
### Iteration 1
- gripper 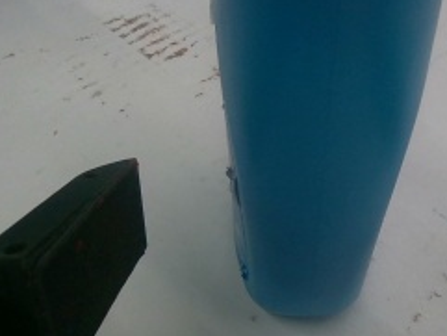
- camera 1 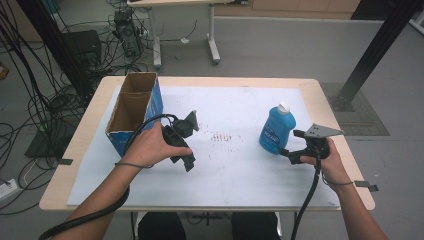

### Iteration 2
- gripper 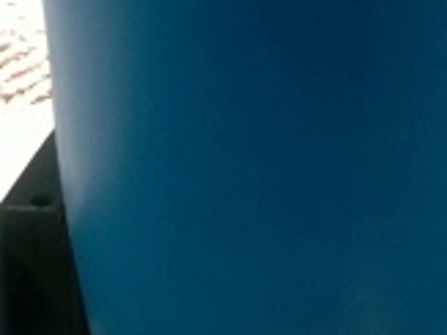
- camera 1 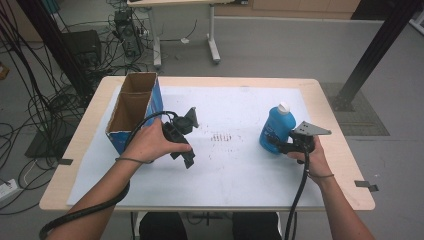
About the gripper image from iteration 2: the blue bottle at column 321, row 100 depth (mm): 46
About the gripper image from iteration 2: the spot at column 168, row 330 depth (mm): 65
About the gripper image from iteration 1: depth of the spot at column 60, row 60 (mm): 240
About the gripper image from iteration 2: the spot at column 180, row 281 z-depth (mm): 60
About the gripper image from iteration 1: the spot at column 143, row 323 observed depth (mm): 138
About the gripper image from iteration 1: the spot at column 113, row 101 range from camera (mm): 210
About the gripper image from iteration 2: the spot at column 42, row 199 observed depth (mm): 83
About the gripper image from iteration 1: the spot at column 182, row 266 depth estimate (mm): 148
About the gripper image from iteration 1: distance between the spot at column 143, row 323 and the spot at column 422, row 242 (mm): 100
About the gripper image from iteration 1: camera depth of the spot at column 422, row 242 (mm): 140
